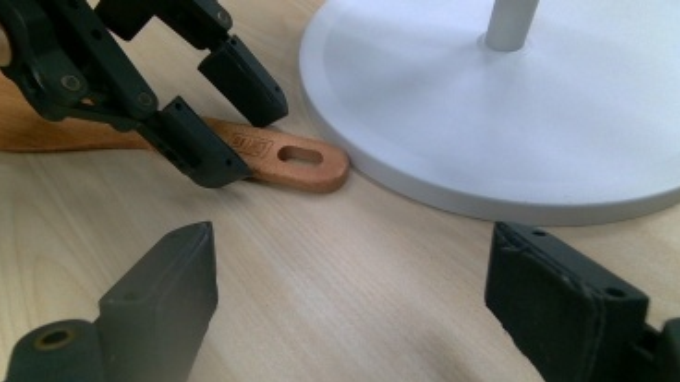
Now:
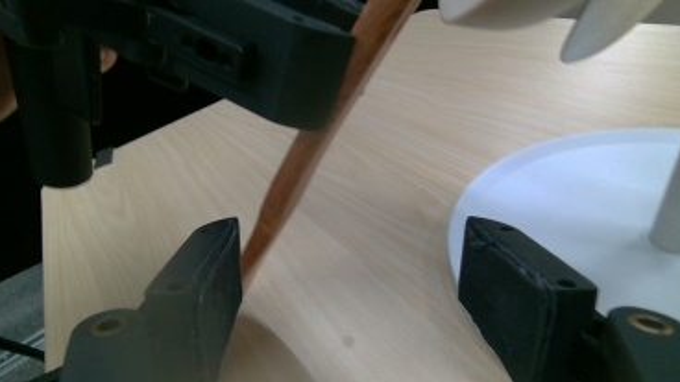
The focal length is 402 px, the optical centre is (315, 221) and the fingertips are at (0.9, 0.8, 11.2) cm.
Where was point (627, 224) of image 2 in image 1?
[467, 28]
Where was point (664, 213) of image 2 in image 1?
[495, 16]
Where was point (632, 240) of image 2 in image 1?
[472, 44]
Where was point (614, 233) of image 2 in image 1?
[457, 38]
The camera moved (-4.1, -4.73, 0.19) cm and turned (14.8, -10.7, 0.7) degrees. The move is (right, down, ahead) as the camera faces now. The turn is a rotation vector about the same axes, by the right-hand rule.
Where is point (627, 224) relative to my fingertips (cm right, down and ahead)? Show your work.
In image 1: (467, 28)
Lens distortion: small
With the camera's turn undone = (467, 28) rotated by (-14.8, 10.7, -0.7) degrees = (540, 131)
Parallax in y = 131 - 224 = -93 px
Pixels from centre = 131 - 221 = -90 px
Depth = (focal length * move down - pixels from centre * move ahead) / parallax = (402 * (-4.73) - (-90) * 0.19) / (-93) = (-1901.46 - (-17.1)) / (-93) = -1884.36 / (-93) = 20.3 cm
Right of the camera = (x - centre x) * depth / focal length = (627 - 315) * 20.3 / 402 = 15.8 cm
Down from the camera = (y - centre y) * depth / focal length = (224 - 221) * 20.3 / 402 = 0.2 cm
From the fingertips = (right, down, depth) - fingertips = (15.8, 0.2, 20.3) - (0.9, 0.8, 11.2) = (14.9, -0.6, 9.1) cm
Between the fingers? no
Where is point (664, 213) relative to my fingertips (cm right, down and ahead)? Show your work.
In image 1: (495, 16)
Lens distortion: small
With the camera's turn undone = (495, 16) rotated by (-14.8, 10.7, -0.7) degrees = (569, 118)
Parallax in x = 569 - 664 = -95 px
Pixels from centre = 569 - 315 = 254 px
Depth = (focal length * move right - pixels from centre * move ahead) / parallax = (402 * (-4.1) - 254 * 0.19) / (-95) = (-1648.2 - 48.26) / (-95) = -1696.46 / (-95) = 17.9 cm
Right of the camera: about 15.7 cm
Down from the camera: about -0.4 cm
From the fingertips = (right, down, depth) - fingertips = (15.7, -0.4, 17.9) - (0.9, 0.8, 11.2) = (14.8, -1.2, 6.7) cm
Between the fingers? no
